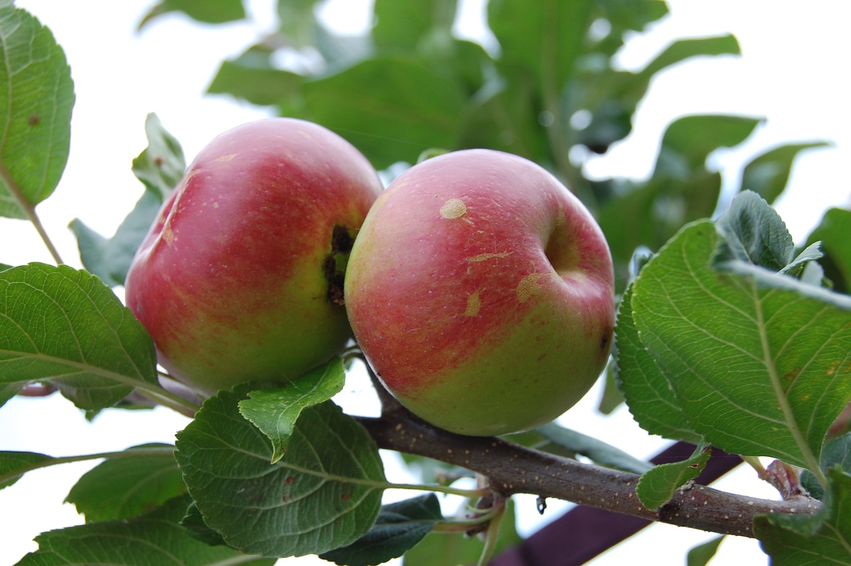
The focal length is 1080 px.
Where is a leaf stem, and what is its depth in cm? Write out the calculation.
Location: (389, 484)
Opposite edges: (278, 464), (489, 493)
Apparent size = √((489 - 278)² + (493 - 464)²) = 213 px
Real size ≈ 5.8 cm
Distance = focal length · real size / apparent size = 1080 · 5.8 / 213 = 29.4 cm
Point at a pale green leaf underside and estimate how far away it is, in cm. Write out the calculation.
Location: (287, 487)
Opposite edges: (176, 456), (380, 499)
Apparent size = √((380 - 176)² + (499 - 456)²) = 208 px
Real size ≈ 5.3 cm
Distance = focal length · real size / apparent size = 1080 · 5.3 / 208 = 27.5 cm
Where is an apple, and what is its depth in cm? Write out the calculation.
Location: (483, 292)
Opposite edges: (431, 160), (534, 425)
Apparent size = √((534 - 431)² + (425 - 160)²) = 284 px
Real size ≈ 6.9 cm
Distance = focal length · real size / apparent size = 1080 · 6.9 / 284 = 26.2 cm
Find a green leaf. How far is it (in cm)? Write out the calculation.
Location: (134, 545)
Opposite edges: (17, 565), (272, 560)
Apparent size = √((272 - 17)² + (565 - 560)²) = 255 px
Real size ≈ 7.2 cm
Distance = focal length · real size / apparent size = 1080 · 7.2 / 255 = 30.5 cm
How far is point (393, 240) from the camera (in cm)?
26.2
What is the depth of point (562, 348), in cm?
25.8
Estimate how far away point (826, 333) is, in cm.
23.4
